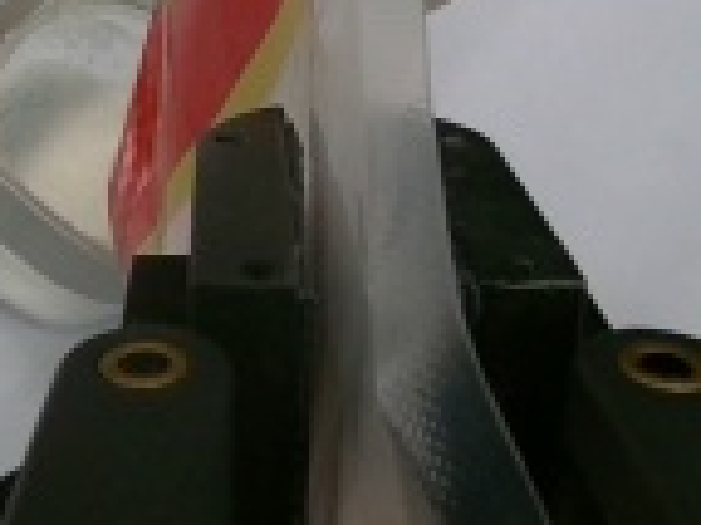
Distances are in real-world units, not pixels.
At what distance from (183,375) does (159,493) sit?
0.012 m

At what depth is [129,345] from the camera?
0.254ft

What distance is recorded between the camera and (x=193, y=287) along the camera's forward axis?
0.084 metres

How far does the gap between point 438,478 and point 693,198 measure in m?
0.372

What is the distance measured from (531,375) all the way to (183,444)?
0.033 m

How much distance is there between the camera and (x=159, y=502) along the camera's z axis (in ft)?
0.207

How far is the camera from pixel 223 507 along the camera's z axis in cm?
6.3

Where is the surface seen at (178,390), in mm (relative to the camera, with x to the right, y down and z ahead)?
(-12, 9, 73)

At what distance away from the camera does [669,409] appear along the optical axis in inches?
2.90

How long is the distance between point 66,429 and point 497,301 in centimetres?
3.6

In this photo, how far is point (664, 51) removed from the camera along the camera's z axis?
0.429 meters

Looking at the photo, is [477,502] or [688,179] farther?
[688,179]

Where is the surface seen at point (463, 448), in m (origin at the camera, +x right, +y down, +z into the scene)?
(0.008, 0.013, 0.077)

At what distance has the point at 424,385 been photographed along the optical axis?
0.079 m

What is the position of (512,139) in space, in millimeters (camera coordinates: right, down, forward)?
(57, -45, 390)

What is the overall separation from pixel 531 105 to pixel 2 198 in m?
0.232

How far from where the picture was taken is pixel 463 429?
77 mm

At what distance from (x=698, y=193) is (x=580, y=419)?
1.215ft

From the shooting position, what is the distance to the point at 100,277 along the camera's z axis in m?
0.227
